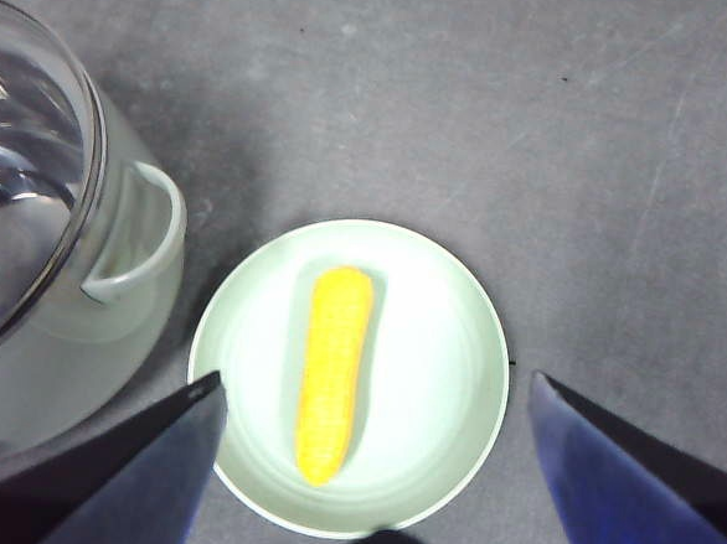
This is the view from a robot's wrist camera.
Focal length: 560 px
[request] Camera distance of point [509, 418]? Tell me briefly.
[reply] From the lens, point [509, 418] is about 36.5 cm away.
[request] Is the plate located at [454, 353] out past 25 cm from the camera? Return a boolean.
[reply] True
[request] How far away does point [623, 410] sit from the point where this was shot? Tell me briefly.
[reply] Point [623, 410] appears at a camera distance of 36.4 cm.
